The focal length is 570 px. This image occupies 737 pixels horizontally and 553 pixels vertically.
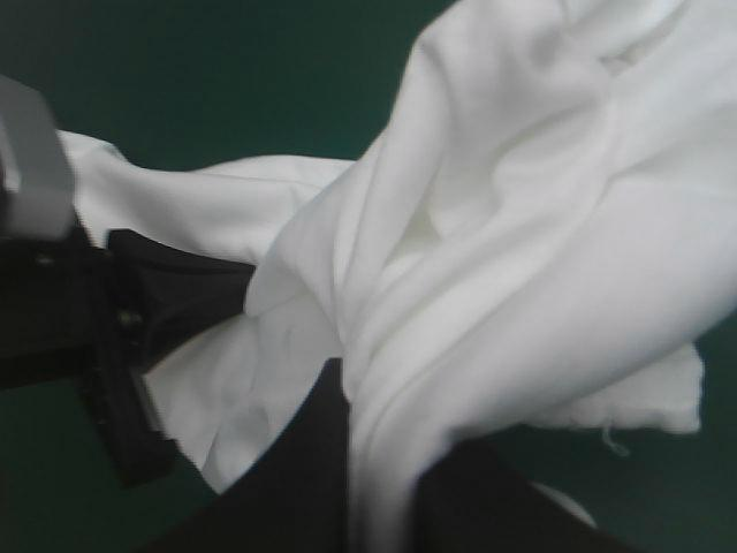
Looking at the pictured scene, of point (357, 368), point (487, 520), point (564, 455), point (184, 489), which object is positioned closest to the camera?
point (487, 520)

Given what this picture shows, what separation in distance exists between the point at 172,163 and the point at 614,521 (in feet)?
1.014

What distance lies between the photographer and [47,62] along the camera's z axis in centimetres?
46.6

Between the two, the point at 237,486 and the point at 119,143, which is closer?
the point at 237,486

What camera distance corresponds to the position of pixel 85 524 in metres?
0.373

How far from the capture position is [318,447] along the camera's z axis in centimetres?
8.3

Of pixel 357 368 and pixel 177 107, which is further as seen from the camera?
pixel 177 107

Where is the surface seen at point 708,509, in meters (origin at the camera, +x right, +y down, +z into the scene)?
(0.119, 0.091, 0.200)

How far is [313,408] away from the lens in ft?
0.314

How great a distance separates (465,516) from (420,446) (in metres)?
0.019

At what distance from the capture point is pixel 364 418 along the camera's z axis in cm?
9.2

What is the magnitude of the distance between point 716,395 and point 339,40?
0.778ft

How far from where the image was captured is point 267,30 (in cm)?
33.4

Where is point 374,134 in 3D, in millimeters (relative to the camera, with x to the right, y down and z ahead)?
(4, -58, 287)

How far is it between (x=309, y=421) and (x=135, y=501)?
31.8cm

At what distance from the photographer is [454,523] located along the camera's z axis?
0.210 ft

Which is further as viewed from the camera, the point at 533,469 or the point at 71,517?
the point at 71,517

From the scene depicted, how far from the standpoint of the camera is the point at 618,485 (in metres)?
0.214

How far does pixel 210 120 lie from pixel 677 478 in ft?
0.991

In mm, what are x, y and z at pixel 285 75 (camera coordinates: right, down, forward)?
(-47, -99, 324)

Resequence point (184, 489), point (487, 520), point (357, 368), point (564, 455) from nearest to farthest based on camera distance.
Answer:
point (487, 520), point (357, 368), point (564, 455), point (184, 489)

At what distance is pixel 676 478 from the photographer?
205mm
